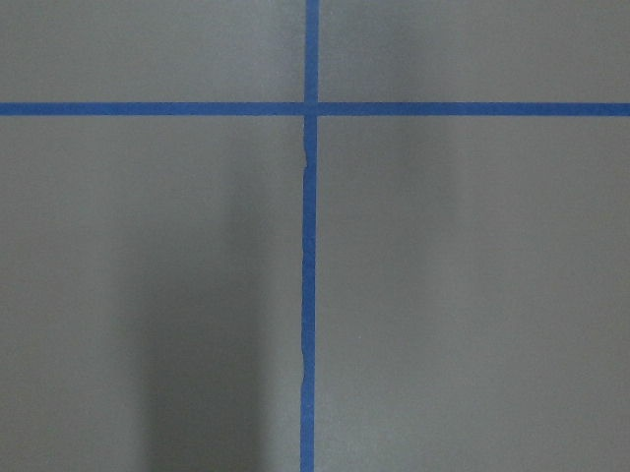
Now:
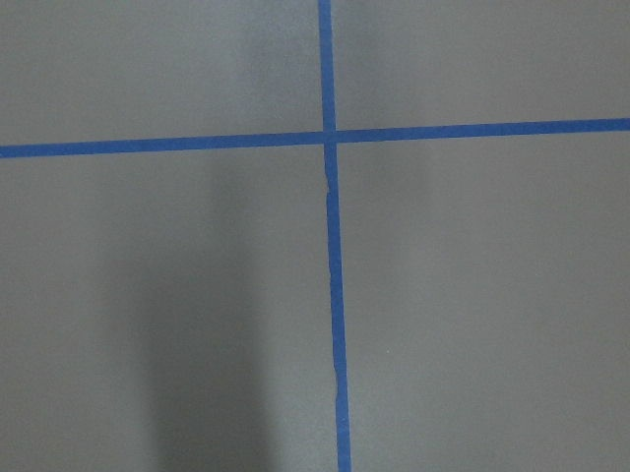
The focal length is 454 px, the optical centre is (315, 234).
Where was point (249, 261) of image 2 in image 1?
[219, 234]
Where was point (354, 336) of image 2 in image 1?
[325, 320]
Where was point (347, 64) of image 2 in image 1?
[335, 32]
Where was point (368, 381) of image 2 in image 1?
[337, 367]
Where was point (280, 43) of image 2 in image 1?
[264, 6]
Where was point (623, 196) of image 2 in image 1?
out of view
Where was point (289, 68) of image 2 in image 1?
[273, 33]
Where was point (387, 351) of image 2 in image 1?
[358, 337]
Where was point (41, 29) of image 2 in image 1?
out of view
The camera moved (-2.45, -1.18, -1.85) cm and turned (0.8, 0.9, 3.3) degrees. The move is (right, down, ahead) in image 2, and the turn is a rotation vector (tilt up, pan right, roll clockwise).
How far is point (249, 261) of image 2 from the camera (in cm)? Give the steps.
Match in image 1: (219, 234)
Lens distortion: small
Corrected for the turn = (219, 234) rotated by (-0.8, -0.9, -3.3) degrees = (212, 246)
Disparity in x = 212 - 249 = -37 px
Pixels from centre = 212 - 315 = -103 px
Depth = (focal length · move right - pixels from centre · move ahead) / disparity = (454 · (-2.45) - (-103) · (-1.85)) / (-37) = (-1112.3 - 190.55) / (-37) = -1302.85 / (-37) = 35.2 cm
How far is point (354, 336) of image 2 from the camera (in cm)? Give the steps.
Match in image 1: (325, 320)
Lens distortion: small
Corrected for the turn = (325, 320) rotated by (-0.8, -0.9, -3.3) degrees = (323, 326)
Disparity in x = 323 - 354 = -31 px
Pixels from centre = 323 - 315 = 8 px
Depth = (focal length · move right - pixels from centre · move ahead) / disparity = (454 · (-2.45) - 8 · (-1.85)) / (-31) = (-1112.3 - (-14.8)) / (-31) = -1097.5 / (-31) = 35.4 cm
